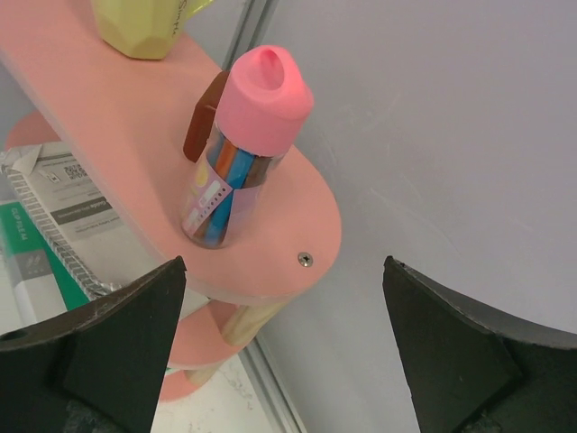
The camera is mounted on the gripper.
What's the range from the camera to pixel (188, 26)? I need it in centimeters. 46.9
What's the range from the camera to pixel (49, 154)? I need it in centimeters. 39.5
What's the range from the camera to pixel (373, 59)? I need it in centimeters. 37.6
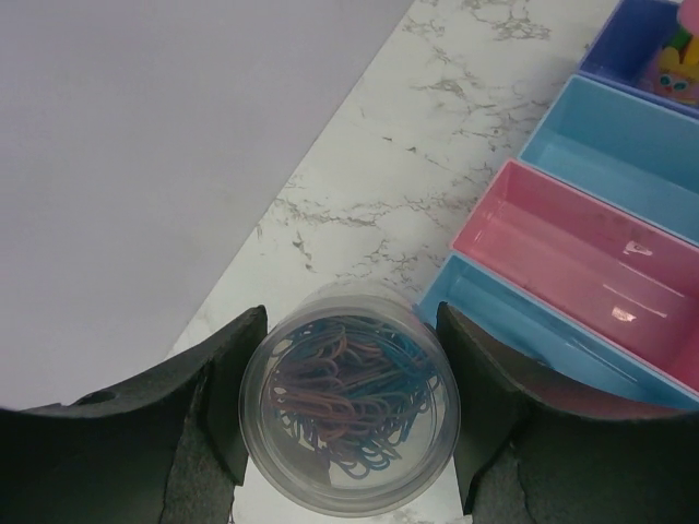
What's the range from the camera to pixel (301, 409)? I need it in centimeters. 12.0
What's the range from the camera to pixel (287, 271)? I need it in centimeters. 38.8
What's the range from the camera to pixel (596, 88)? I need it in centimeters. 28.6
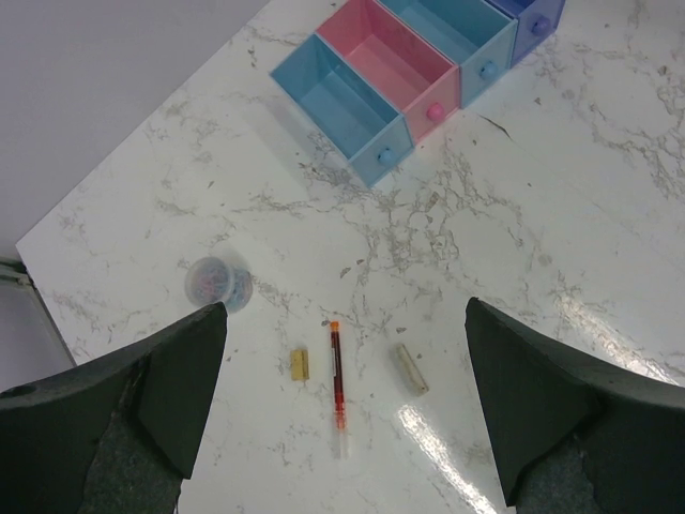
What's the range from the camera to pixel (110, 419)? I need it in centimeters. 7.7
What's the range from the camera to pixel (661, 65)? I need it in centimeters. 44.9
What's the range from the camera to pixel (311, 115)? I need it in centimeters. 54.4
